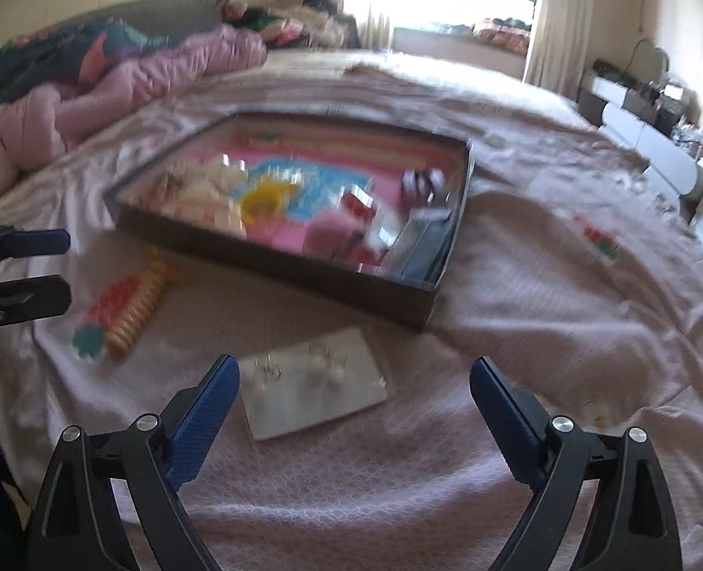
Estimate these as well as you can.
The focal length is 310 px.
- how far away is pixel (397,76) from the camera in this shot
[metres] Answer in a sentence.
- Pixel (397,76) has a depth from the camera of 0.649 metres.
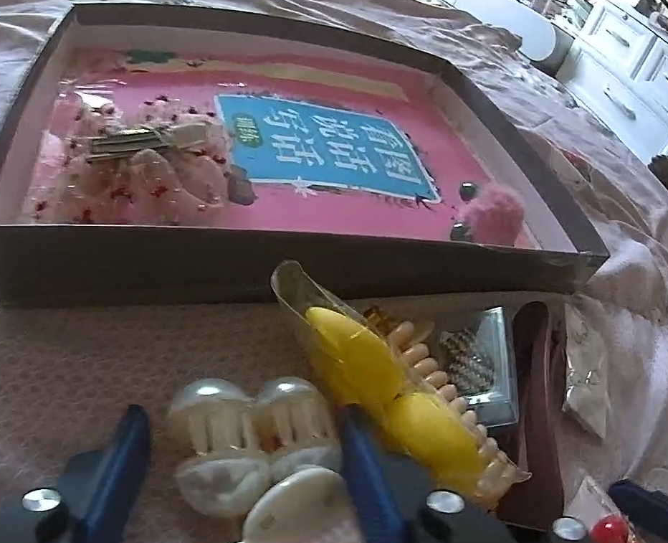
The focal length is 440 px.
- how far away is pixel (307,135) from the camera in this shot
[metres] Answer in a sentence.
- Pixel (307,135) has a depth from the camera of 0.239 metres.
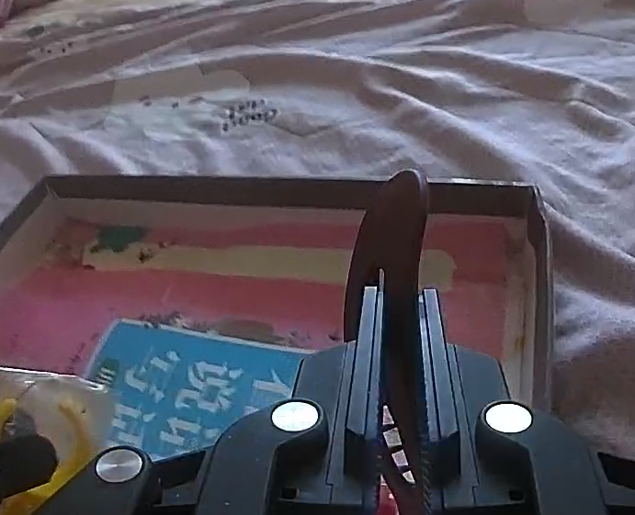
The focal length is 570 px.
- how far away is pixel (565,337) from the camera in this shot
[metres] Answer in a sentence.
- Pixel (565,337) has a depth from the camera of 0.206 metres.
